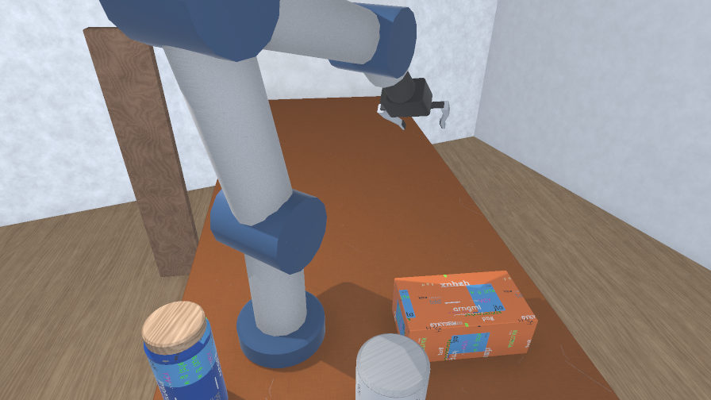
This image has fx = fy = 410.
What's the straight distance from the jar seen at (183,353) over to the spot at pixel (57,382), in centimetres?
155

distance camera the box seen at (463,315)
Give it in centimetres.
52

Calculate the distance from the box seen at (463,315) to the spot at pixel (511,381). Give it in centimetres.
10

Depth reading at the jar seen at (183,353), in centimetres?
39

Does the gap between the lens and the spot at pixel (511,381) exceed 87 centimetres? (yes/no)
no

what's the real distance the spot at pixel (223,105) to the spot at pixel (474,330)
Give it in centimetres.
39

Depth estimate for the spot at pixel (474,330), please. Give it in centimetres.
51

